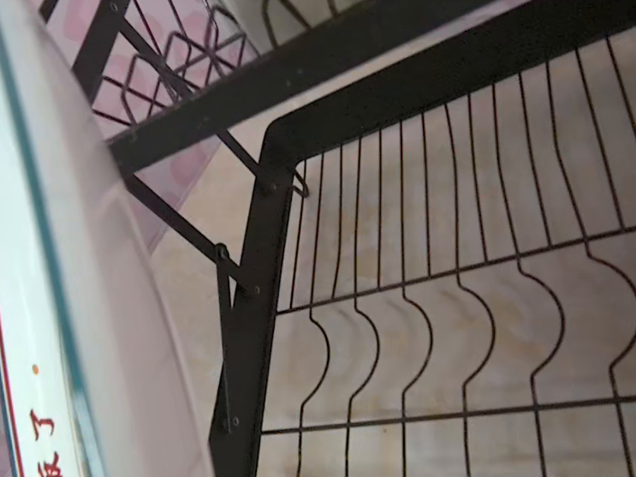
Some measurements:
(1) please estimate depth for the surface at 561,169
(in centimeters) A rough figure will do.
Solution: 41 centimeters
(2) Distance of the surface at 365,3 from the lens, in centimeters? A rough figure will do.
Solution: 18 centimeters
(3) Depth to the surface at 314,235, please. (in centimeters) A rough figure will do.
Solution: 48 centimeters
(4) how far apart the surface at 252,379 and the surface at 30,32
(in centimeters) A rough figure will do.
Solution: 34 centimeters
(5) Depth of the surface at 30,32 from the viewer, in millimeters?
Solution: 78 millimeters
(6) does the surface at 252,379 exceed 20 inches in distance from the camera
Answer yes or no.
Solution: no
